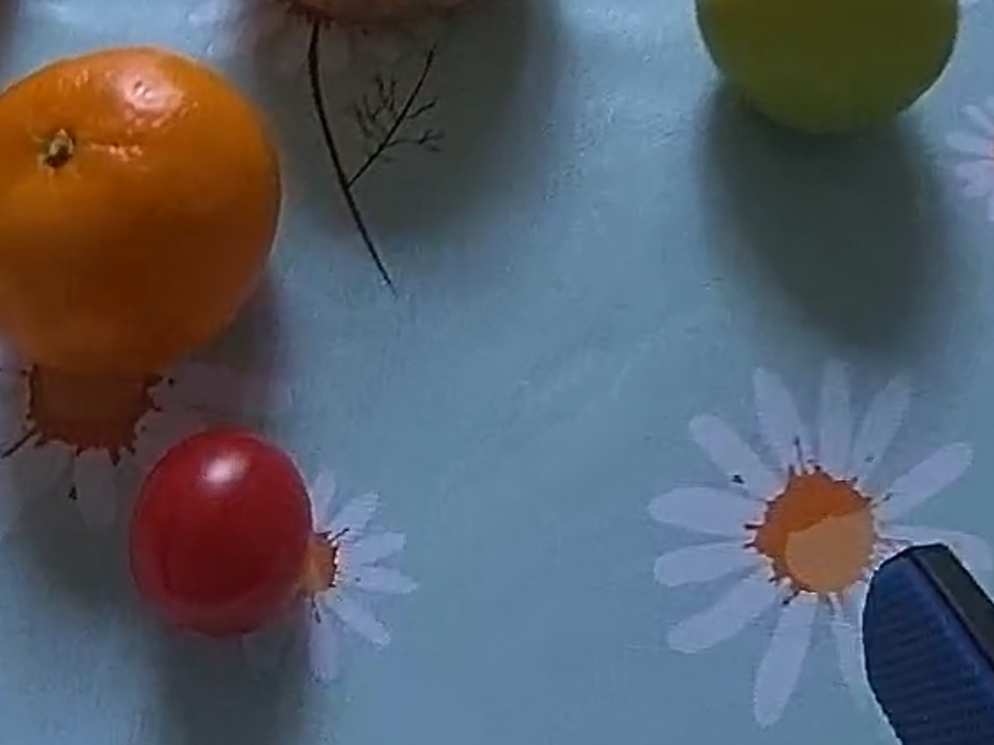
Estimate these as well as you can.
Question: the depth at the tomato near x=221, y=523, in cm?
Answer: Estimated at 15.5 centimetres.

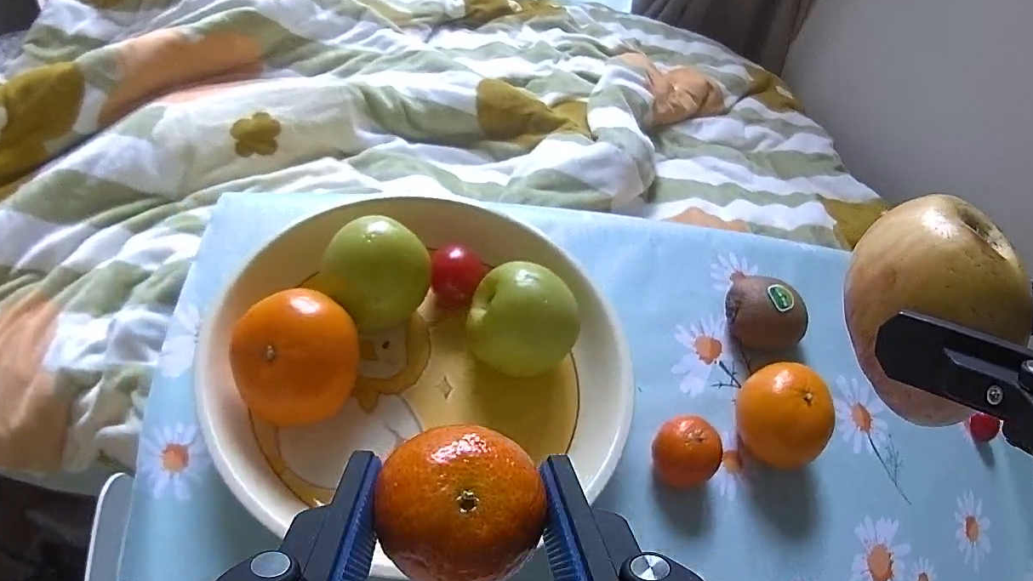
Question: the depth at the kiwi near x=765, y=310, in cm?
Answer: Estimated at 27.7 centimetres.

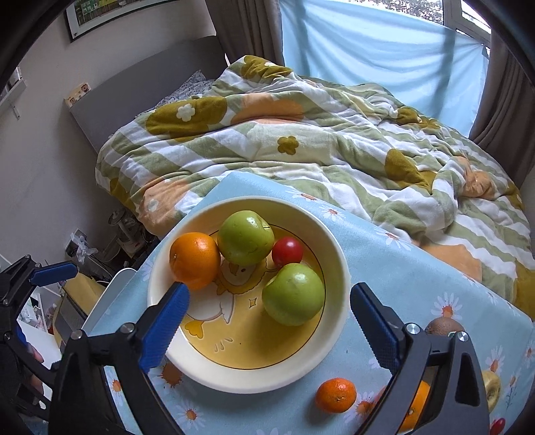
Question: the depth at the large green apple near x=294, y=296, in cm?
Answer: Estimated at 14.9 centimetres.

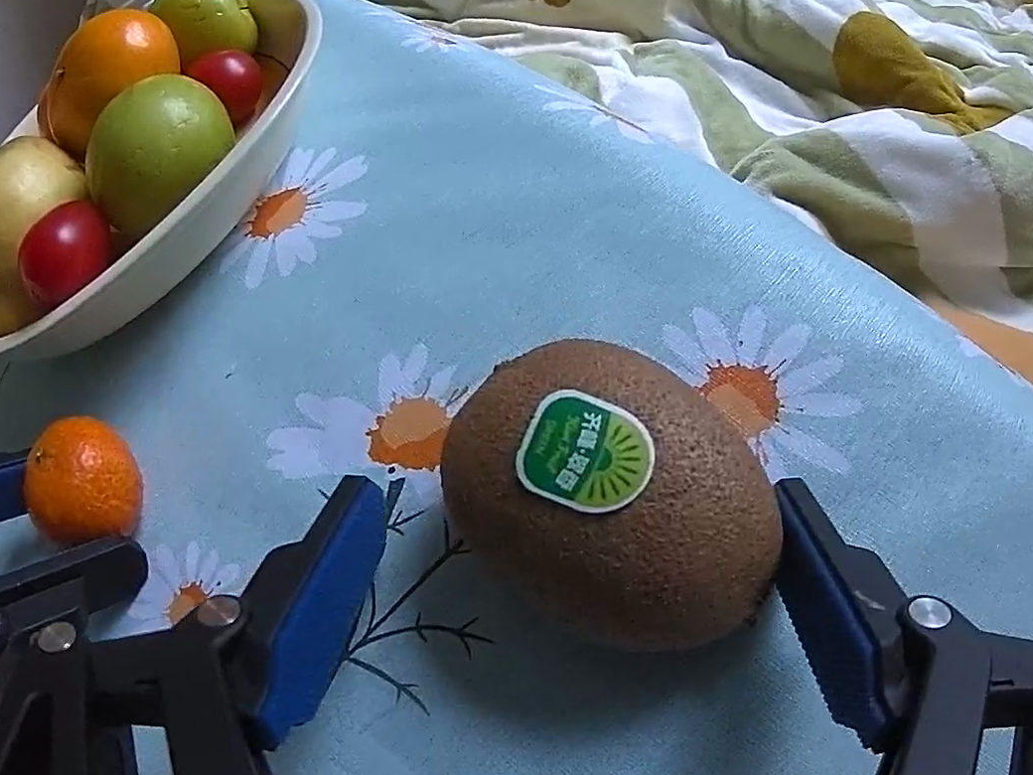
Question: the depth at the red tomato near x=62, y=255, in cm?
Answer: Estimated at 12.3 centimetres.

